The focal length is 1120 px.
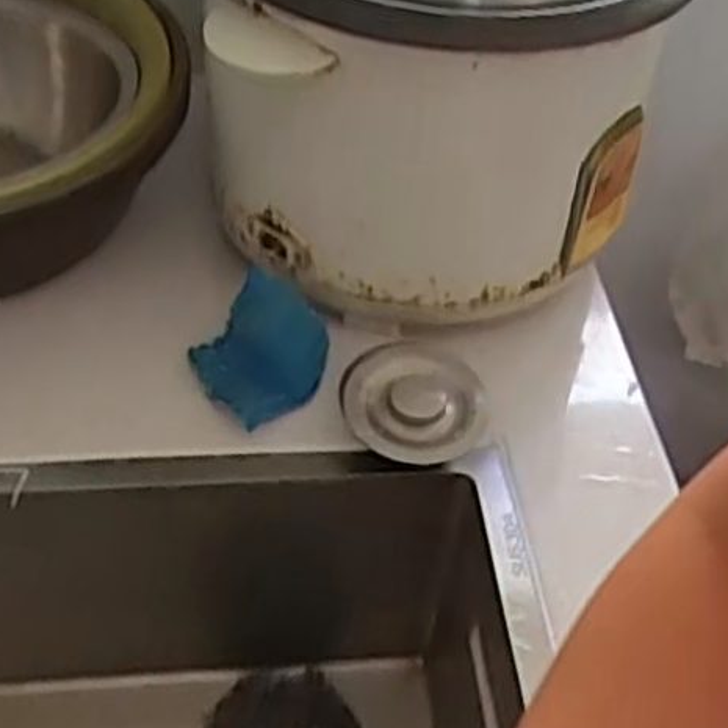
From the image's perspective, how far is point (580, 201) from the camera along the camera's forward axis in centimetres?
67.4

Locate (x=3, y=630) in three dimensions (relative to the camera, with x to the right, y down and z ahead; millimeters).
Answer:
(-220, 162, 699)

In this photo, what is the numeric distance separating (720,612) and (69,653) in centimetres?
46.9

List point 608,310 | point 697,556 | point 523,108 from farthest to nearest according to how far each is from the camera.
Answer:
point 608,310 → point 523,108 → point 697,556

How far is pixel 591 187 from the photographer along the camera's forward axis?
26.42 inches

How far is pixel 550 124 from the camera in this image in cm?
64.1

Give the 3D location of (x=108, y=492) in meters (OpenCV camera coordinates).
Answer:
(-0.143, 0.072, 0.634)

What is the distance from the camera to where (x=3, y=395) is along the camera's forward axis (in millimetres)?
745

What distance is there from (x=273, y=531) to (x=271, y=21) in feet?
0.970

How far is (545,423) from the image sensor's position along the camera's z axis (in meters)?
0.692

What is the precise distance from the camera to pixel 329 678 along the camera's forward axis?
77.6 cm

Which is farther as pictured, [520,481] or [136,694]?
[136,694]

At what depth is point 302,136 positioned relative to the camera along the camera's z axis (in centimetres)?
65.0

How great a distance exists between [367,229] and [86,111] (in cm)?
20.8

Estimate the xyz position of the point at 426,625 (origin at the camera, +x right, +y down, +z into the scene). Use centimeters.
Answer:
(4.2, 17.4, 76.1)

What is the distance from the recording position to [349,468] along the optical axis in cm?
64.5

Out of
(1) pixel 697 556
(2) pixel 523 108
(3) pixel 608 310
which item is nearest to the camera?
(1) pixel 697 556

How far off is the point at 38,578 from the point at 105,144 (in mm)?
260

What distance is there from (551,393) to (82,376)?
12.08 inches

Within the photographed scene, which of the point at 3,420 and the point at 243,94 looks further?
the point at 3,420

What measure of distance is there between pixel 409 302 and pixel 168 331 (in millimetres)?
169

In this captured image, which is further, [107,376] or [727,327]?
[727,327]

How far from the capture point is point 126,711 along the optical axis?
0.771 metres
